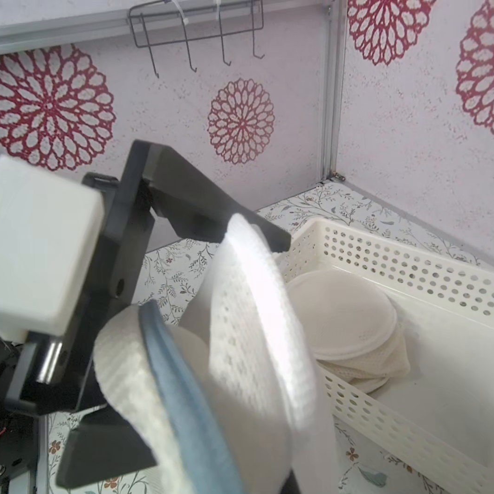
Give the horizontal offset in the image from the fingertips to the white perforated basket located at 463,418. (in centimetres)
Just about 23.9 centimetres right.
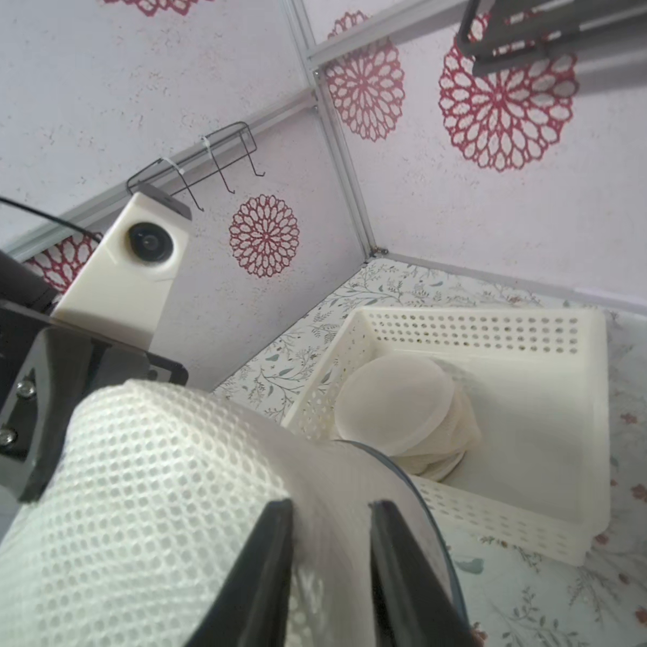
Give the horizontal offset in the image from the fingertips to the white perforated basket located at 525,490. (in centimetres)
Just about 20.6 centimetres right.
